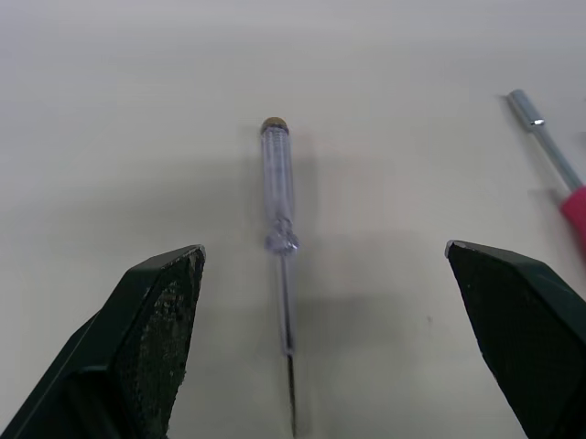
Report the depth value at pixel column 400, row 361.
A: 17cm
B: 26cm
C: 11cm
D: 41cm
C

Estimate, in the real 3D scene, the distance from pixel column 562, row 167 to pixel column 400, row 361.
A: 14cm
B: 7cm
A

What's the depth of pixel column 176, row 337 in this frame?
A: 15cm
B: 11cm
C: 8cm
D: 6cm
C

